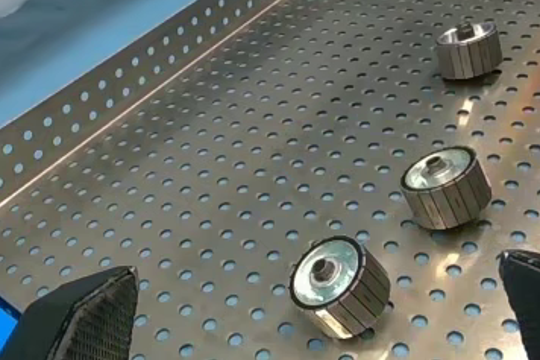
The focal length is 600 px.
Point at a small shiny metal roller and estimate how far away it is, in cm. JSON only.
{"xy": [445, 186], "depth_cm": 24.9}
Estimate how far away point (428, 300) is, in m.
0.237
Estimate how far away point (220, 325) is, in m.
0.249
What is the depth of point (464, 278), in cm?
24.1
